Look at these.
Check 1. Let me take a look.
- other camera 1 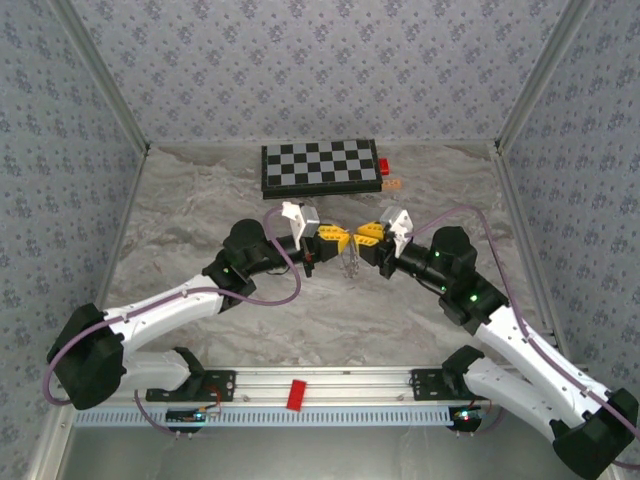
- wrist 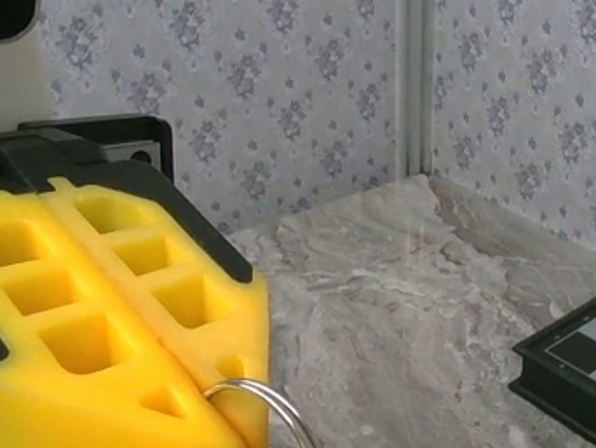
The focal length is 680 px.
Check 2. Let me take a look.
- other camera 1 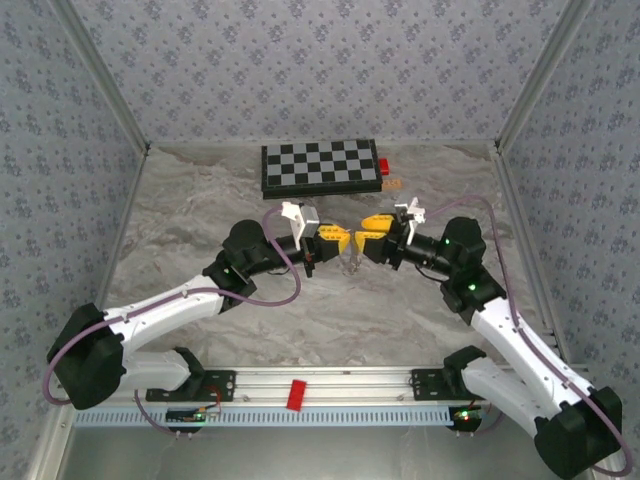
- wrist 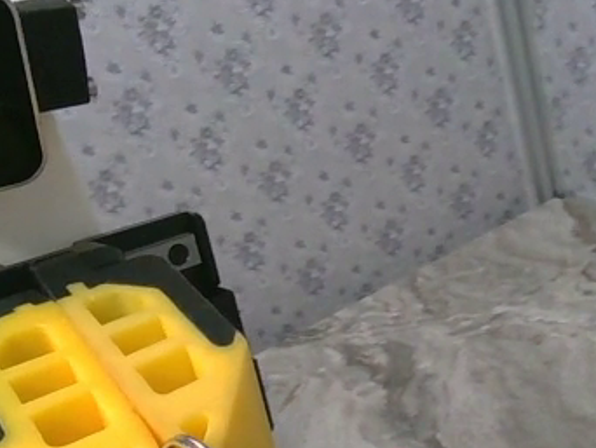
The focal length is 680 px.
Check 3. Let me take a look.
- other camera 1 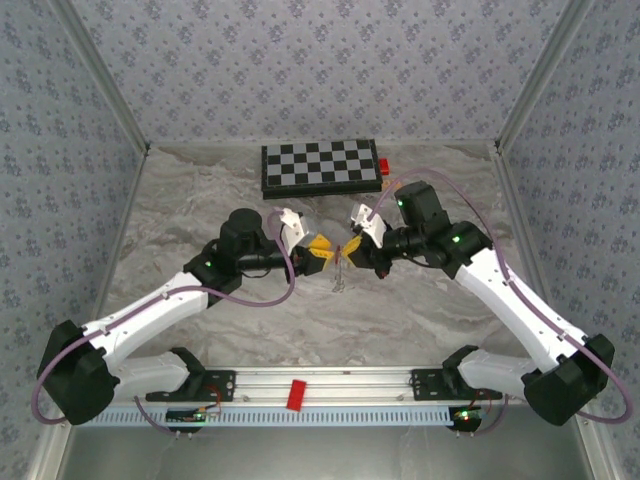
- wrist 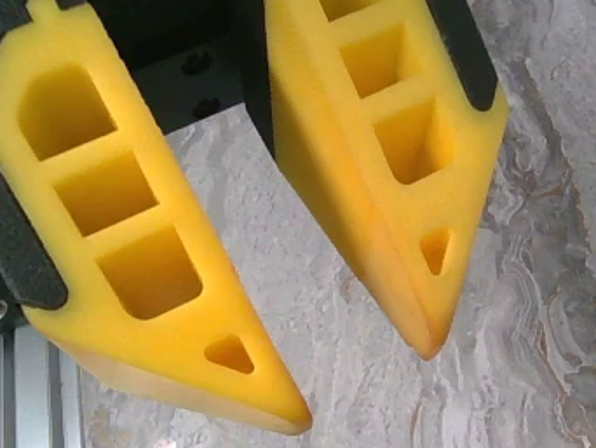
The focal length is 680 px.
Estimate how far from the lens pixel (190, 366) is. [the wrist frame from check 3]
88 mm
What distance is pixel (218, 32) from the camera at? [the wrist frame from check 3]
140 mm
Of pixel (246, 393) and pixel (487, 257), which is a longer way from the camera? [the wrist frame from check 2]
pixel (487, 257)
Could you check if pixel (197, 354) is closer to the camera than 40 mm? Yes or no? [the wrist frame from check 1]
no
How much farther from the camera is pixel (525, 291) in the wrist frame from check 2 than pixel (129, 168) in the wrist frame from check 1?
566 mm
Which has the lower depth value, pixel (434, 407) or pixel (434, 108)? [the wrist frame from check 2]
pixel (434, 407)
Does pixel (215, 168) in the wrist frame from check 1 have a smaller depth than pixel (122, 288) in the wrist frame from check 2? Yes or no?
no
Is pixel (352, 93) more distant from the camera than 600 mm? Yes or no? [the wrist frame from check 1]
yes
